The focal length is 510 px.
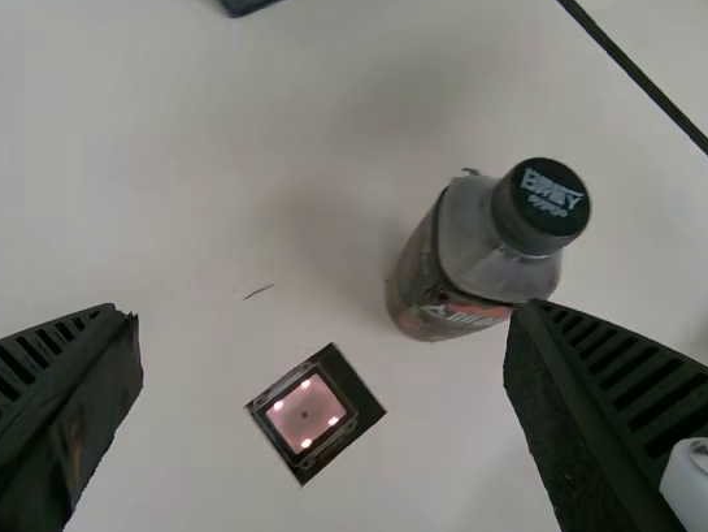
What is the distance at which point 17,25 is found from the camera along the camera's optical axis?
1.204ft

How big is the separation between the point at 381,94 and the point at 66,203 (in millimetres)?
245

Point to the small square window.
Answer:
(305, 414)

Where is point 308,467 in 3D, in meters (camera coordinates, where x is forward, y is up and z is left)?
(0.312, -0.125, 0.028)

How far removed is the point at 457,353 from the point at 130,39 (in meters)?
0.335

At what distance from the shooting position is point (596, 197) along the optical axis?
0.417 metres

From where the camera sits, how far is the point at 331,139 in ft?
1.272

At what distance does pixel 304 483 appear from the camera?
1.012 feet

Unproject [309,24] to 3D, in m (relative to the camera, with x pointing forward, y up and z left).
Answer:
(0.418, 0.199, 0.036)

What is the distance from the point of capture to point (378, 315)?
35.1 cm

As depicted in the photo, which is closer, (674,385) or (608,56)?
(674,385)

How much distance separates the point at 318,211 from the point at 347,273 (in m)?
0.051

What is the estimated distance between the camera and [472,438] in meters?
0.337

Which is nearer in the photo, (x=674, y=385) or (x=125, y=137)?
(x=674, y=385)

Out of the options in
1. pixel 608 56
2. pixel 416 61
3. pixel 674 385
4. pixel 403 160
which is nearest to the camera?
pixel 674 385

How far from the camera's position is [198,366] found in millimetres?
318

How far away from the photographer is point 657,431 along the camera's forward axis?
7.3 centimetres

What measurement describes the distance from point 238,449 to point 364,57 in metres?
0.313
